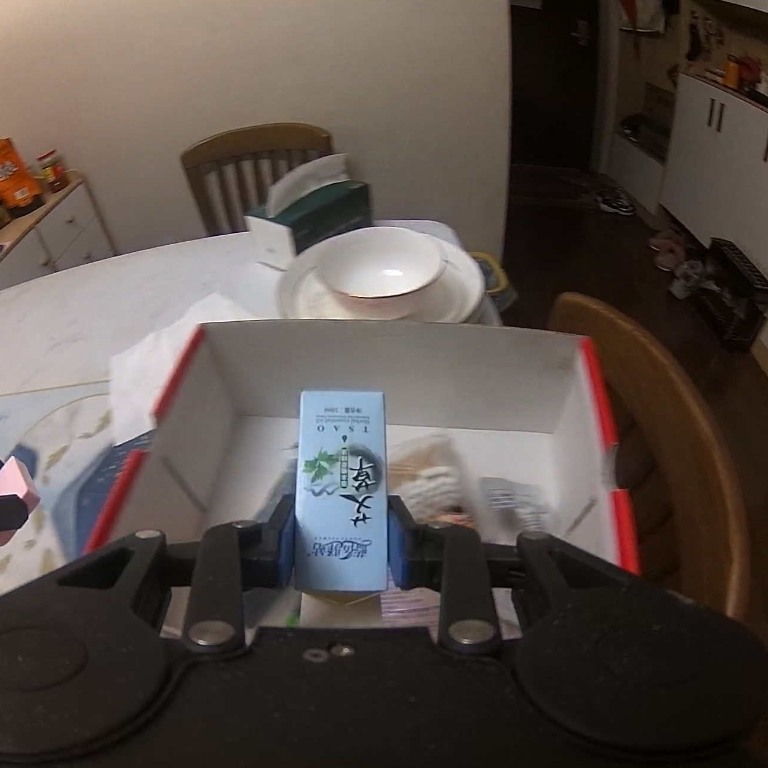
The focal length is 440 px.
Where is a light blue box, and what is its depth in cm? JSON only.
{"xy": [341, 448], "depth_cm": 13.6}
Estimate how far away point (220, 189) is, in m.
1.167
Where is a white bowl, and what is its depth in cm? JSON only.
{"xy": [377, 271], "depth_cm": 41.0}
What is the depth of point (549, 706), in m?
0.039
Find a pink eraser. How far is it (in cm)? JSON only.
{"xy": [12, 480], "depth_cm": 19.1}
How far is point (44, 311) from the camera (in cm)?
59.6
